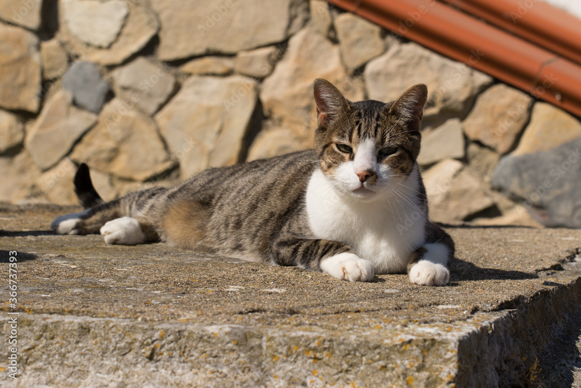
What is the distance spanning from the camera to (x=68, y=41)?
15.9 feet

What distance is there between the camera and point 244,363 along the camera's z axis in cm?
144

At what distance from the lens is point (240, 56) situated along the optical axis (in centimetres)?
456

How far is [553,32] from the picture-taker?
376cm

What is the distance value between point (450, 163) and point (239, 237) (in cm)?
210

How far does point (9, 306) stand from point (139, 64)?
11.5 feet

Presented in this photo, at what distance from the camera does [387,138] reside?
2.28 meters

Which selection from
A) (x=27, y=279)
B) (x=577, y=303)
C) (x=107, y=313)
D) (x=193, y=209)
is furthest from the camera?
(x=193, y=209)

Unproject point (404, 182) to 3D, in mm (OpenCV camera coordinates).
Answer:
(518, -50, 2346)

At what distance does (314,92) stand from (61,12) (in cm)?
344

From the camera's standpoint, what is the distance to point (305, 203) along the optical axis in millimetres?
2633

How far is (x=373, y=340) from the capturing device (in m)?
1.38

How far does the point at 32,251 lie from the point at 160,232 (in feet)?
2.71

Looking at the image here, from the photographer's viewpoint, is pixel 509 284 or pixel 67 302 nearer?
pixel 67 302

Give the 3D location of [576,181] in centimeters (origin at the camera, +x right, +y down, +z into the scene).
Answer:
(217, -10, 392)

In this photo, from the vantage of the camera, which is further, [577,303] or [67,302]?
[577,303]

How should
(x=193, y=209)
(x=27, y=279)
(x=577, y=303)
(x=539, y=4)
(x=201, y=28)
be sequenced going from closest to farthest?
(x=27, y=279), (x=577, y=303), (x=193, y=209), (x=539, y=4), (x=201, y=28)

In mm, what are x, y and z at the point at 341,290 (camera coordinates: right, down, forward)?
(187, 355, 1905)

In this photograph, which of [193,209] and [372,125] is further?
[193,209]

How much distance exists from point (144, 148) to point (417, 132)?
3.01 metres

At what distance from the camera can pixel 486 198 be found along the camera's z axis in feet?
13.5

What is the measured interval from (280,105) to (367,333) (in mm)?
3258

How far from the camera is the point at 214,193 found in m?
3.25
